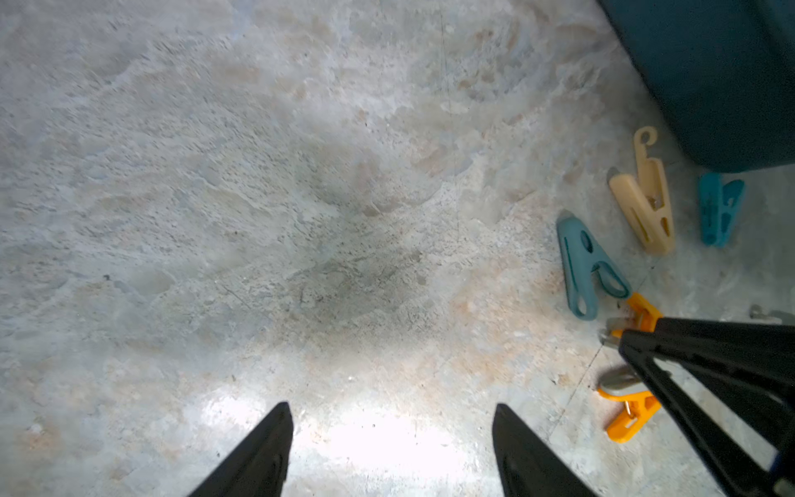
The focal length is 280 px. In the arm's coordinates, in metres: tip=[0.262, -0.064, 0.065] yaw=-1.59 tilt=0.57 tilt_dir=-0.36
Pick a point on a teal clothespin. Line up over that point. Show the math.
Teal clothespin: at (584, 256)
Spot straight below the gripper: (370, 359)
Gap right in the picture ≈ 0.124 m
Gap up in the picture ≈ 0.052 m
Picture right, in the arm's axes = (cos(yaw), sin(yaw)) = (cos(-1.59), sin(-1.59)) = (-0.019, -1.000)
Picture up, in the arm's axes = (-sin(yaw), cos(yaw)) = (1.000, -0.019)
Move = gap right · picture right + gap up · picture up = 0.124 · (-0.019, -1.000) + 0.052 · (1.000, -0.019) = (0.050, -0.125) m
Target = tip + move = (0.262, -0.064) + (0.050, -0.125) = (0.312, -0.189) m
Length of the move = √(0.050² + (-0.125)²) = 0.135 m
Already lined up (within 0.02 m)? 0.135 ≥ 0.02, so no
